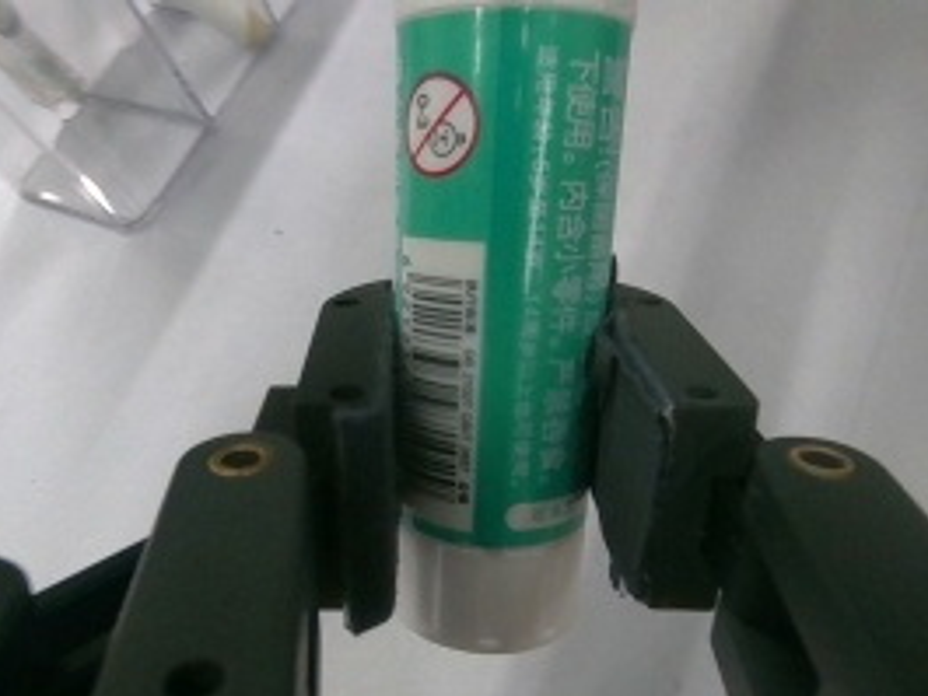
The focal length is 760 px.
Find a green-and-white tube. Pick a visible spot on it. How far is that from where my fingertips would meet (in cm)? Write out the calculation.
Where the fingertips would meet: pixel (471, 387), depth ~ 10.8 cm
Green-and-white tube: pixel (513, 64), depth ~ 7.2 cm
Ahead = object depth - fingertip depth = 7.2 - 10.8 = -3.6 cm
Right of the fingertips ~ 0.2 cm
Down from the fingertips ~ -2.9 cm
Total distance = sqrt(ahead**2 + right**2 + down**2) = sqrt((-3.6)**2 + 0.2**2 + (-2.9)**2) = 4.6 cm
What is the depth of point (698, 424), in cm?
6.9
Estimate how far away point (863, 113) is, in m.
0.184
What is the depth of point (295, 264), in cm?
20.7
